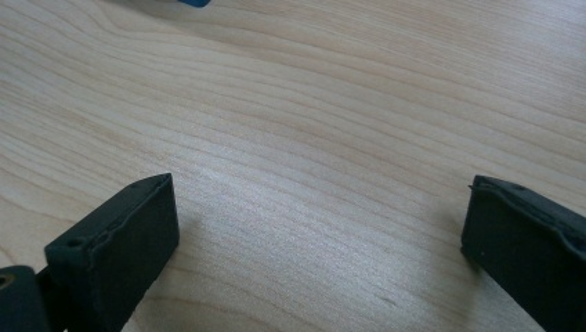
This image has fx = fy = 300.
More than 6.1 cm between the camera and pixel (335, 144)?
Yes.
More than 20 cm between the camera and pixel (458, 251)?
No.
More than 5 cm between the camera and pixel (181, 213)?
Yes.
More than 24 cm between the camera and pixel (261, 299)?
No.
